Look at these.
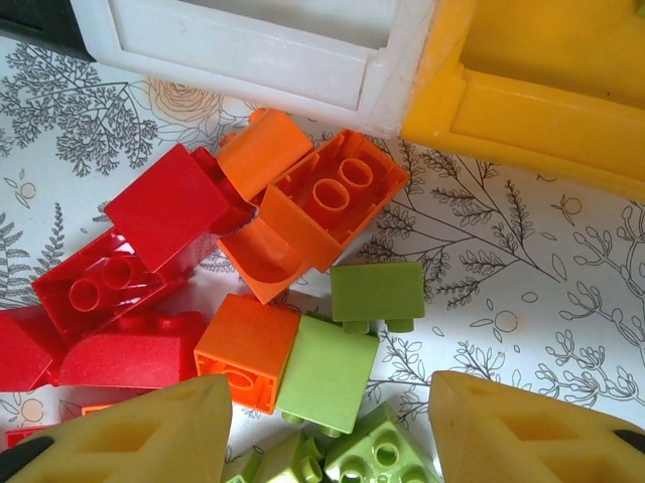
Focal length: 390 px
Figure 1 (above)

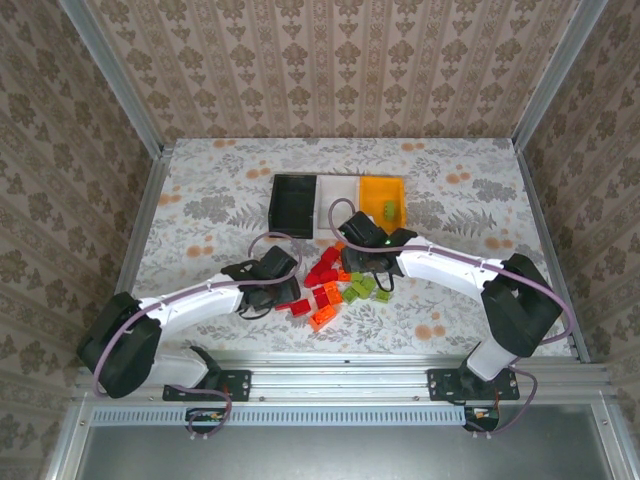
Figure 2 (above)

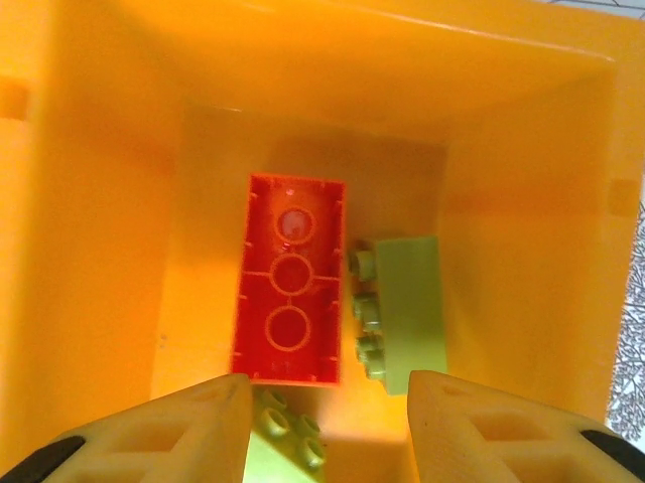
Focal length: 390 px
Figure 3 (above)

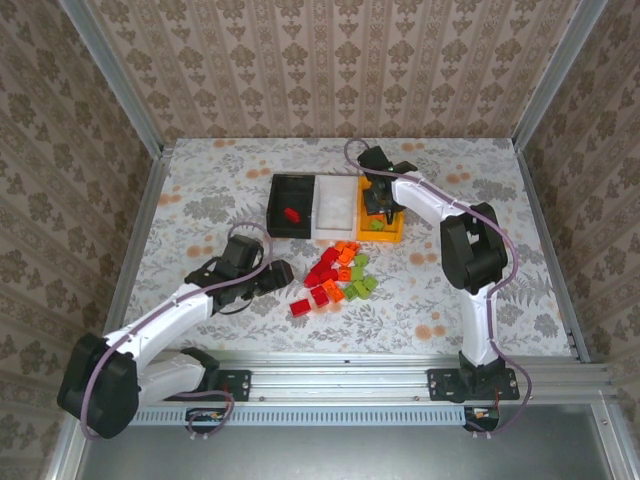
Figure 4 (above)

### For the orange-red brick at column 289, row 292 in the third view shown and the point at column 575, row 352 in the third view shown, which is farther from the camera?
orange-red brick at column 289, row 292 in the third view shown

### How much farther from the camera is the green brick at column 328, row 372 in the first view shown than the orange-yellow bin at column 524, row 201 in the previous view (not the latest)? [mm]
51

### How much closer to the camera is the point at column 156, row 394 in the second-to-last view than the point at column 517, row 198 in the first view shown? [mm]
22

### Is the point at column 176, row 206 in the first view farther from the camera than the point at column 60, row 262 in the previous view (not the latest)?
Yes.

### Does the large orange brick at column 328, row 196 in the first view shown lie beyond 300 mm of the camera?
No.

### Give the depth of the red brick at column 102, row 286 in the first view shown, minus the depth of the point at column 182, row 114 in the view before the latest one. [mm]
20

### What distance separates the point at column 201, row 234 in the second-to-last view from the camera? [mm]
141

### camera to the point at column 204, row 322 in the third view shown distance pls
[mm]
142

